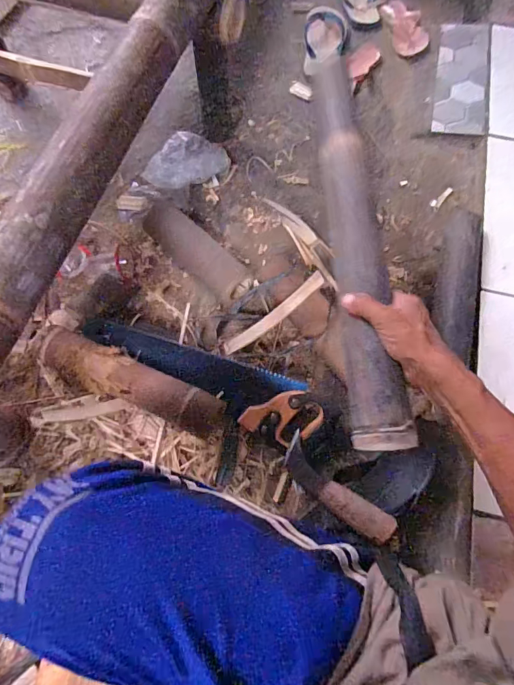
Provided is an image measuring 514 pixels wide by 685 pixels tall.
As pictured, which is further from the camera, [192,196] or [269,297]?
[192,196]

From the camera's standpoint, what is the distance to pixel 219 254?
84.0 centimetres

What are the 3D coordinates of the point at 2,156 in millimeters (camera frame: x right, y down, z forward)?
(-577, -421, 921)

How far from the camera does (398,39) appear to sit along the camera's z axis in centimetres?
102.2

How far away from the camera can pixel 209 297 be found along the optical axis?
31.92 inches

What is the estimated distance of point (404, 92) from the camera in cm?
99.3

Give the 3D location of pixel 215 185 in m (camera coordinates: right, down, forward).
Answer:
(-0.091, -0.346, 0.898)

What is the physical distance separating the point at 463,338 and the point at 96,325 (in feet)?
2.113

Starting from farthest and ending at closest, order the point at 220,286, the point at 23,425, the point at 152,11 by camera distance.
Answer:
1. the point at 220,286
2. the point at 23,425
3. the point at 152,11

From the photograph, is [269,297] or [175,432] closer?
[175,432]

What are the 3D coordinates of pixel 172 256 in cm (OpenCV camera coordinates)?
(-17.6, -17.9, 84.7)

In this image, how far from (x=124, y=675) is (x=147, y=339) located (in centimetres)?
49.7

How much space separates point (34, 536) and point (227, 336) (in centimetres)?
51.3

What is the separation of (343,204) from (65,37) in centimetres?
104.5

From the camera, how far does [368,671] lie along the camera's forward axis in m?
0.330

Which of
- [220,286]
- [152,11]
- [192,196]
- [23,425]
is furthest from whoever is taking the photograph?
[192,196]

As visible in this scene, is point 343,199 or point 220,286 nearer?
point 343,199

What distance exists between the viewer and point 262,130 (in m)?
0.951

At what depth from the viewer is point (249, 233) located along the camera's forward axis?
0.863m

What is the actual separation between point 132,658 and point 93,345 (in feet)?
1.532

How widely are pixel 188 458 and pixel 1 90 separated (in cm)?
96.7

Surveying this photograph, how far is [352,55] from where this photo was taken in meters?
1.042

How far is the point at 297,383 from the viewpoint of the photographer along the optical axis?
0.710 metres
